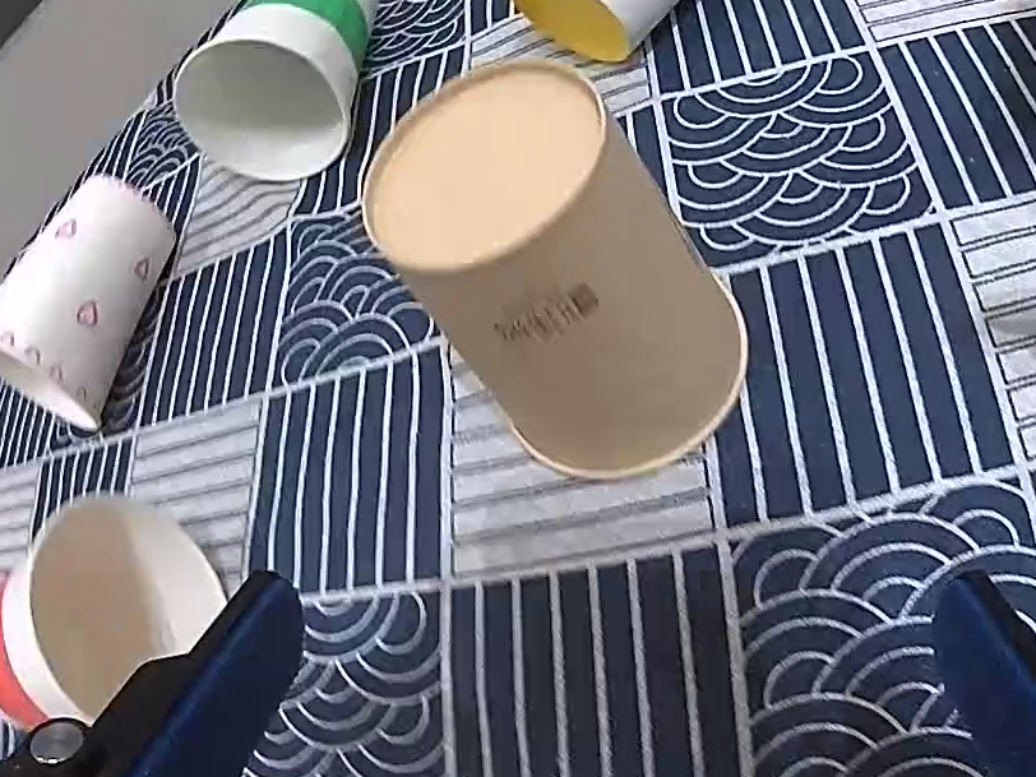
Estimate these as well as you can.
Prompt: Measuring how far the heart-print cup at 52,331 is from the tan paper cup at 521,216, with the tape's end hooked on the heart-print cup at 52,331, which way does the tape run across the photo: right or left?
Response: right

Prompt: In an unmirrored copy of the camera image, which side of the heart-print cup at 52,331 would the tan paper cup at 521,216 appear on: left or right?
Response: right

